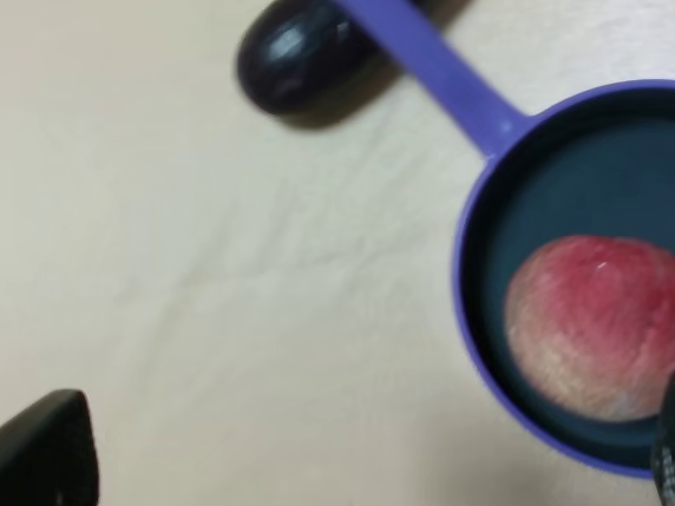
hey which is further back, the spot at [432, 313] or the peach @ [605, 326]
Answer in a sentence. Between the spot at [432, 313] and the peach @ [605, 326], the greater distance from the camera belongs to the spot at [432, 313].
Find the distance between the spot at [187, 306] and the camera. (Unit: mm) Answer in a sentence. The camera sees the spot at [187, 306] at a depth of 317 mm.
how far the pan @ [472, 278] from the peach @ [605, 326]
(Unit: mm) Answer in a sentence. As the crow flies, the pan @ [472, 278] to the peach @ [605, 326] is 72 mm.
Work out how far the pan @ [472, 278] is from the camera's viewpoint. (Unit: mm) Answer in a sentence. The camera sees the pan @ [472, 278] at a depth of 291 mm.
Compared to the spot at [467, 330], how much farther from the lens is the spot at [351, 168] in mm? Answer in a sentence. Relative to the spot at [467, 330], the spot at [351, 168] is further back by 48 mm.
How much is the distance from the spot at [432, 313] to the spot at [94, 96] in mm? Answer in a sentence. As the crow flies, the spot at [432, 313] to the spot at [94, 96] is 180 mm.
